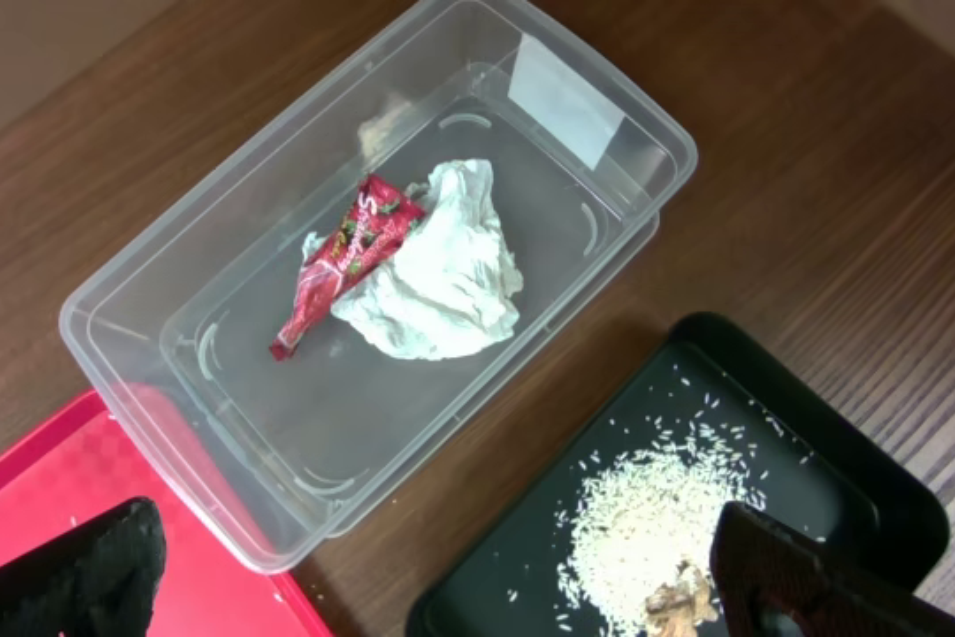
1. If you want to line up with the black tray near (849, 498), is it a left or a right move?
right
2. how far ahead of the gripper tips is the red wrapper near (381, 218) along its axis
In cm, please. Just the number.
29.9
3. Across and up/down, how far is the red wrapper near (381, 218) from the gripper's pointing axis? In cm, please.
3.9 to the left, 2.7 down
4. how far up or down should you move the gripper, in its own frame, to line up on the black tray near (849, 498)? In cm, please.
18.3 down
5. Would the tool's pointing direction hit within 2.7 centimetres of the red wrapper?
No.
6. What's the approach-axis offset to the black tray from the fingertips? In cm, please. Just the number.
21.1
